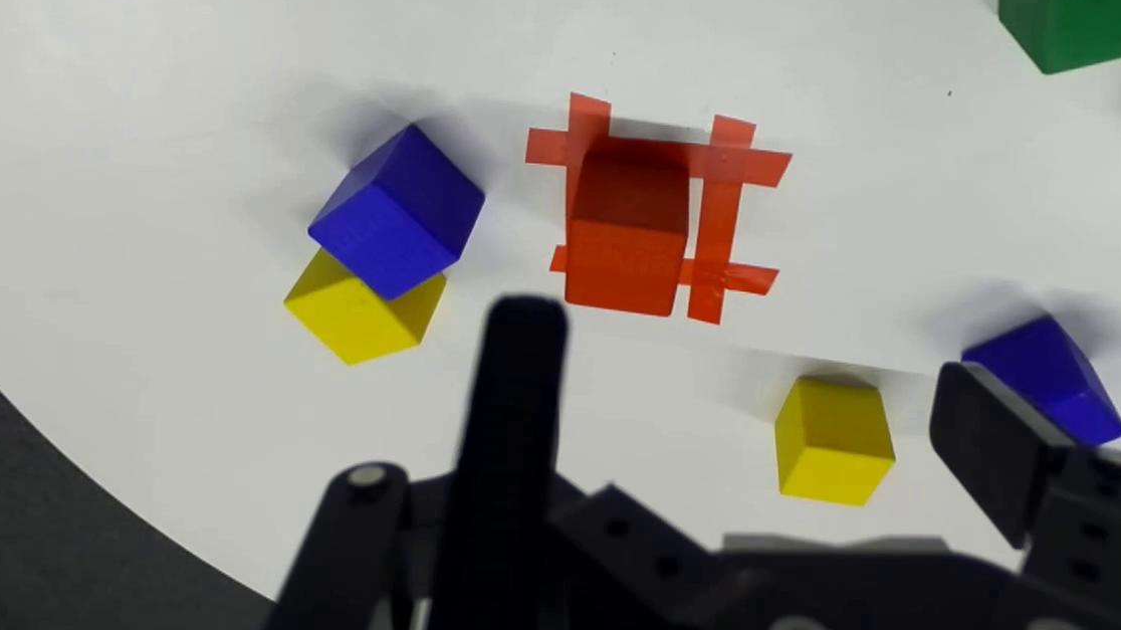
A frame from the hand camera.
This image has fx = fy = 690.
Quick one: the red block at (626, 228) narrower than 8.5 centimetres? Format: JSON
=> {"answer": true}
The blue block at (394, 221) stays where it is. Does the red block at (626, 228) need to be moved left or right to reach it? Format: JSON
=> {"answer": "left"}
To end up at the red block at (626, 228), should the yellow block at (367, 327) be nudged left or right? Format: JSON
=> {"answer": "right"}
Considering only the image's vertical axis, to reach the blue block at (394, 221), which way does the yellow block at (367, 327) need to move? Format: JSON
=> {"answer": "up"}
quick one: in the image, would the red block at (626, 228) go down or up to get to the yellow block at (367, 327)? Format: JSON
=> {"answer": "down"}
